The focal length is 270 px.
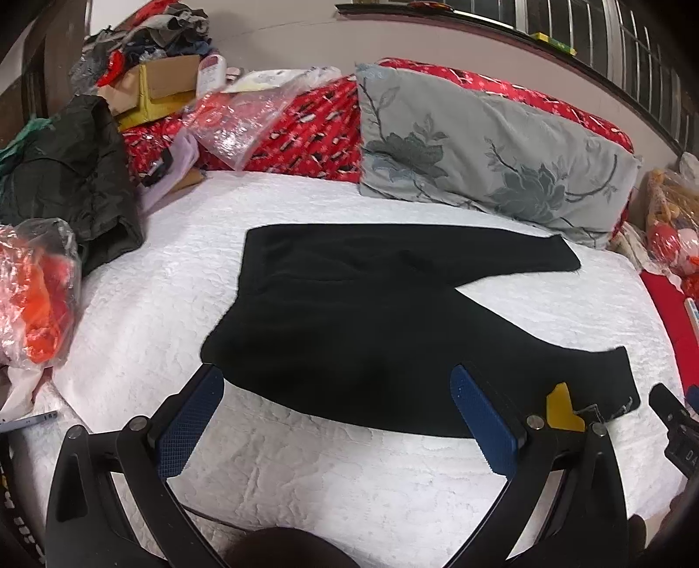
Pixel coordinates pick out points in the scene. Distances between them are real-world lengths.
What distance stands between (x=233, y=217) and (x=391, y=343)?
0.343 m

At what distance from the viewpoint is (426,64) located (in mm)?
395

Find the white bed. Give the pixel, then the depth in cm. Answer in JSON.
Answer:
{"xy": [306, 472], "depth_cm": 17.2}

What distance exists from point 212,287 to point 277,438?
189mm

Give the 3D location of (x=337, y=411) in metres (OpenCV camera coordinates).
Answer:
(-0.002, 0.097, 0.196)

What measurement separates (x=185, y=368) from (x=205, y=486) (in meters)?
0.114

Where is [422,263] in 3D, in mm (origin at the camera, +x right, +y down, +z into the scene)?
(93, -27, 294)

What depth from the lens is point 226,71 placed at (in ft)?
2.029

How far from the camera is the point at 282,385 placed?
203 mm

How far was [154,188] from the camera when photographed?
1.597 ft

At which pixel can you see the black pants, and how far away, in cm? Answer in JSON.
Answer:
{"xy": [393, 323], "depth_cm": 24.8}

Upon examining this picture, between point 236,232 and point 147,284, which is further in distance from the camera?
point 236,232

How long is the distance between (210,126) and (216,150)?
0.240 ft

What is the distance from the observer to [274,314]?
253 millimetres

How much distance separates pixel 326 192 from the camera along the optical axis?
49.4 cm

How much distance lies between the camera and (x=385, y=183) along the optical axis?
477 millimetres

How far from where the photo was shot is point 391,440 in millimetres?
186

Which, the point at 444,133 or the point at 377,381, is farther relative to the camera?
the point at 444,133

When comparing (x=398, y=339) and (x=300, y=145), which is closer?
(x=398, y=339)
